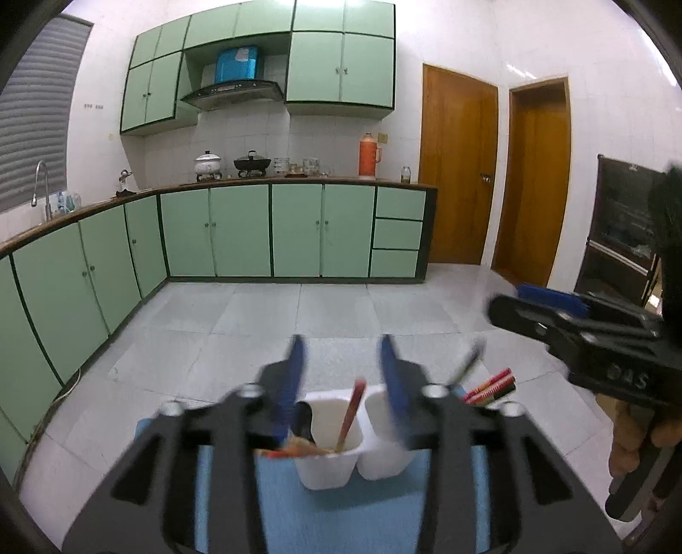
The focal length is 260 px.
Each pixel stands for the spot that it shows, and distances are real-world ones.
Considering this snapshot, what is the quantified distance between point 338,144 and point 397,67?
0.987 m

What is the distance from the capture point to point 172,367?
1.033 meters

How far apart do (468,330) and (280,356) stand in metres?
1.133

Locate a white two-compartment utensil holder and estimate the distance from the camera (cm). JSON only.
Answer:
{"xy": [341, 463], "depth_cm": 21.1}

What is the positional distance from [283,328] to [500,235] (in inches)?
92.38

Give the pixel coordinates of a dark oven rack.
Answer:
(618,239)

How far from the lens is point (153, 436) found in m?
0.054

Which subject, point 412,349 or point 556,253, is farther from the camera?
point 556,253

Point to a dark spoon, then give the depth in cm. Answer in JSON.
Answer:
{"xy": [304, 420], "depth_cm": 24.4}

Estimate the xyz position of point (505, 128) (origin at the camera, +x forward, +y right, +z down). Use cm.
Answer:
(197.3, 167.2, -154.8)

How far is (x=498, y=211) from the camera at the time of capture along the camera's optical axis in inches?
92.08

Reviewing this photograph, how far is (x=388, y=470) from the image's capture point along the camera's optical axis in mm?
253

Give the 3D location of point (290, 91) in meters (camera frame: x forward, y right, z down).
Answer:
(1.480, -0.365, -1.328)

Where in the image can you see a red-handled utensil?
[352, 414]

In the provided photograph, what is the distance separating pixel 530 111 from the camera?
5.465 feet

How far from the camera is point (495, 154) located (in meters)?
2.178

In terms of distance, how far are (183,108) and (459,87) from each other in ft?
8.312

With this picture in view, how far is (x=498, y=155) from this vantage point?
215.9cm

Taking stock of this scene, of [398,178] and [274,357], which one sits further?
[398,178]

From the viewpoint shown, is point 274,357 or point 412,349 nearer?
point 274,357

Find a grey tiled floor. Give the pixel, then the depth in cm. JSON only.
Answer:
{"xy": [299, 324], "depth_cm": 149.3}

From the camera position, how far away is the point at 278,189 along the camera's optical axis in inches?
66.53

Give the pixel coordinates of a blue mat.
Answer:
[341,512]
